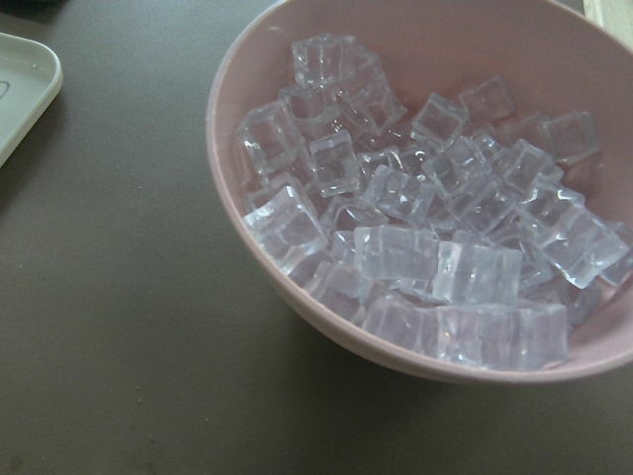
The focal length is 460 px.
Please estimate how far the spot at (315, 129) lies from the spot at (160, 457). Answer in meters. 0.166 m
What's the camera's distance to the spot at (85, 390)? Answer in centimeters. 21.1 cm
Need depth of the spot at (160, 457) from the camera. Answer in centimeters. 20.1 cm
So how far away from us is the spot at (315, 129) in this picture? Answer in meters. 0.225 m
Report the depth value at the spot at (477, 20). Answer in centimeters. 24.0 cm
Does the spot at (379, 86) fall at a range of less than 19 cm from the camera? no
